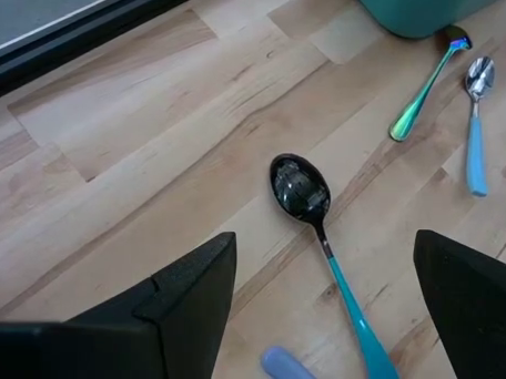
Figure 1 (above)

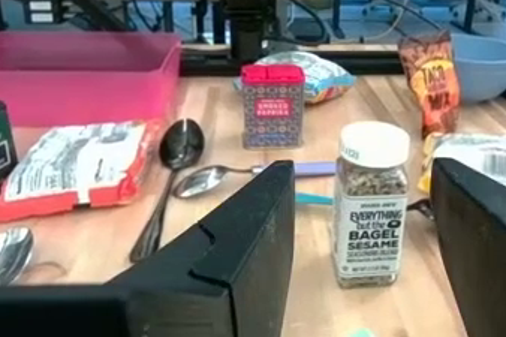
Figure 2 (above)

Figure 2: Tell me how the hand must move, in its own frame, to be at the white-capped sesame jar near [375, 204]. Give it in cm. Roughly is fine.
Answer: 2 to the right, 12 down, 17 forward
